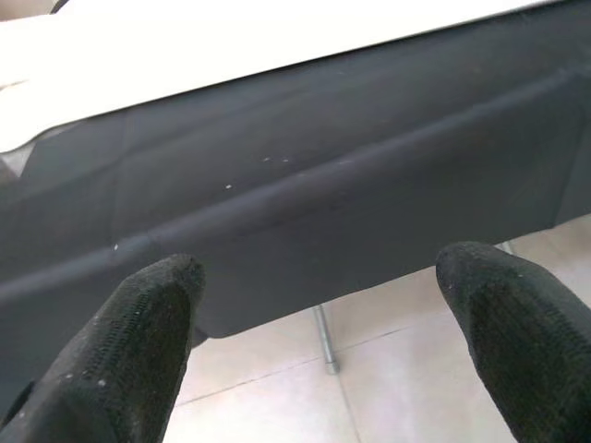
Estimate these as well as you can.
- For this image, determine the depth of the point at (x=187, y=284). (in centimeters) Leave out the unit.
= 8.6
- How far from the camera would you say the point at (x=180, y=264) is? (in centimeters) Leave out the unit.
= 9.0
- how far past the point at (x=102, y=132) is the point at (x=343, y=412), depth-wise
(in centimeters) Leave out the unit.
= 46.0
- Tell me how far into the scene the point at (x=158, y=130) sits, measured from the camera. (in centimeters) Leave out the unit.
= 26.3
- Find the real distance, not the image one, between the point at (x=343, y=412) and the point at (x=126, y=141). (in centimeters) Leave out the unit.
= 68.0
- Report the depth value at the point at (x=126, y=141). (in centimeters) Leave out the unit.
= 26.5
